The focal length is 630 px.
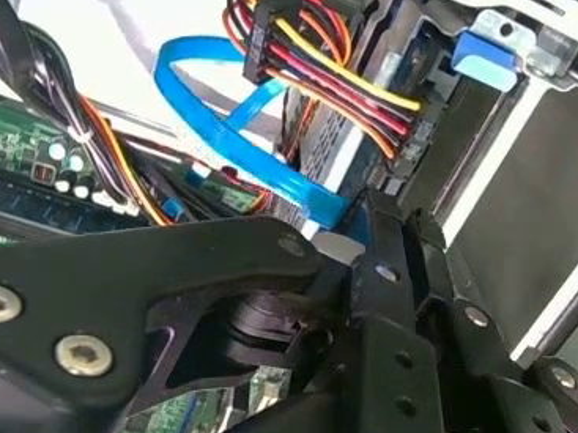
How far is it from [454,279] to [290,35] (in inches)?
3.05

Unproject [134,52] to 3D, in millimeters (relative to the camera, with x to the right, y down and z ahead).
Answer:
(-75, -80, 321)

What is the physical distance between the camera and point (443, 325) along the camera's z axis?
0.124m

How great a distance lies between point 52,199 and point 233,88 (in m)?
0.107

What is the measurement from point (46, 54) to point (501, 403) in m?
0.215

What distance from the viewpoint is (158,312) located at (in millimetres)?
89

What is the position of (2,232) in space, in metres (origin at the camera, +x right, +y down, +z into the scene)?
(-0.147, 0.009, 0.337)

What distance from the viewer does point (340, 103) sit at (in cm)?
17.0

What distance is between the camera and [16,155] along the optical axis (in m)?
0.327

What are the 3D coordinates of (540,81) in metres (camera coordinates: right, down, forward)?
(0.069, -0.037, 0.167)

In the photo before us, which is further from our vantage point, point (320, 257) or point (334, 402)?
point (320, 257)

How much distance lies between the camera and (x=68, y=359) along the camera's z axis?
71 millimetres

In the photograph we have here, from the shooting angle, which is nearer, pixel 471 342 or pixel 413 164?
pixel 471 342

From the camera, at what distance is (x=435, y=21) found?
0.167m

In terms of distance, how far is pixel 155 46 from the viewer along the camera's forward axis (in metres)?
0.320

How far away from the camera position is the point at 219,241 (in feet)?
0.349

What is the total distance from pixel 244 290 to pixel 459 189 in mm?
102

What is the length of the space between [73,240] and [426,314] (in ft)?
0.248

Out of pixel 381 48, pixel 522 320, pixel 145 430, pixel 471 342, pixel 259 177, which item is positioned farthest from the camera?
pixel 145 430

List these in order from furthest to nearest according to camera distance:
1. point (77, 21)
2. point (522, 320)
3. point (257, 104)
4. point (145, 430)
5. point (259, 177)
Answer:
point (145, 430), point (77, 21), point (257, 104), point (522, 320), point (259, 177)

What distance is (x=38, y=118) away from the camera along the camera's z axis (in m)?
0.320

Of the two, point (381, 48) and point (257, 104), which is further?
point (257, 104)

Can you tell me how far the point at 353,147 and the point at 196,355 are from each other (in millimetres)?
97
